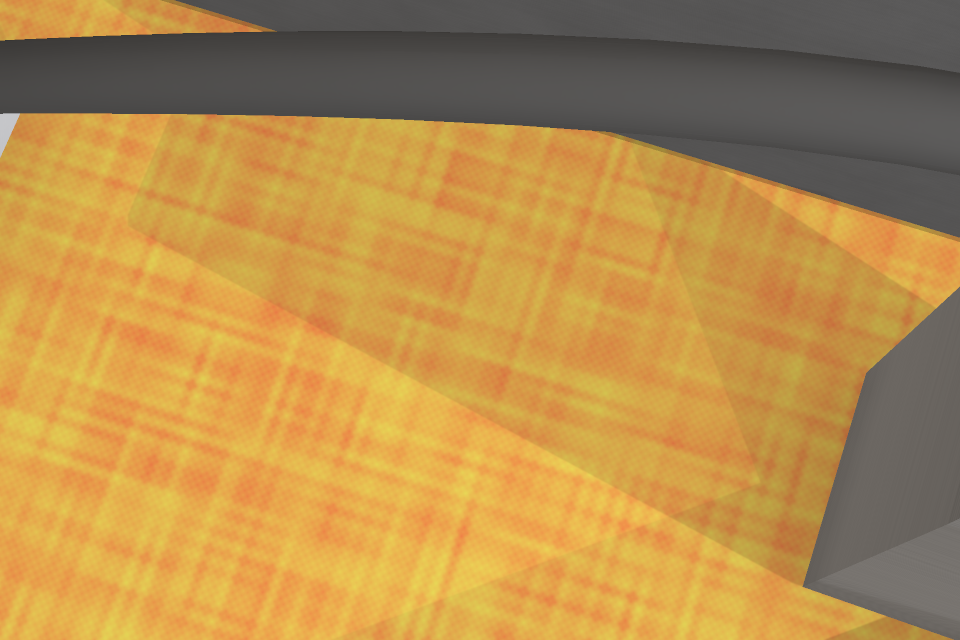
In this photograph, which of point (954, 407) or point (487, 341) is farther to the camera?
point (487, 341)

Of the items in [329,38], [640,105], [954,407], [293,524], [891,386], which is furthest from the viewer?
[293,524]

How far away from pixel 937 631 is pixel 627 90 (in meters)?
0.218

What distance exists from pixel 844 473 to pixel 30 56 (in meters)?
0.220

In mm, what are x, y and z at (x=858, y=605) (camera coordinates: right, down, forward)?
(95, 71, 393)

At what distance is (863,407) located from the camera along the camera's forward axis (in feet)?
1.299

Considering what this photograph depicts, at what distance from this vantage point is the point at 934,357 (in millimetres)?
330

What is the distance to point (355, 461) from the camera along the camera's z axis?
0.406m

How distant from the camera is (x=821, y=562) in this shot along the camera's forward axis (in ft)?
1.249

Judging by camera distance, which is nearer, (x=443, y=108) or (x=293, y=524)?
(x=443, y=108)

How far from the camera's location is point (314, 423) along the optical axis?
409mm

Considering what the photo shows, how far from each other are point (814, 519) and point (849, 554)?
0.173 ft

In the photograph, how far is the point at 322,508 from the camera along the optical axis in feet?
1.323

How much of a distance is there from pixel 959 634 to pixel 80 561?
0.219m

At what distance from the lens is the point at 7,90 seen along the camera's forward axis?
0.947 ft

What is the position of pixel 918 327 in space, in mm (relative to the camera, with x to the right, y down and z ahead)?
(100, 2, 359)

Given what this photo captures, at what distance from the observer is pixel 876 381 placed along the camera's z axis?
0.390m

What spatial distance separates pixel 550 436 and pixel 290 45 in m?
0.179

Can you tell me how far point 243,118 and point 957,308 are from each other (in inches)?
7.94

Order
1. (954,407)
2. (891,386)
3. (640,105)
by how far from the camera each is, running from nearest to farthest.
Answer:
(640,105) → (954,407) → (891,386)

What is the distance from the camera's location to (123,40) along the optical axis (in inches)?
10.75

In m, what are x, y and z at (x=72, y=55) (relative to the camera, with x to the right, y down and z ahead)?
(-0.072, -0.047, 0.277)
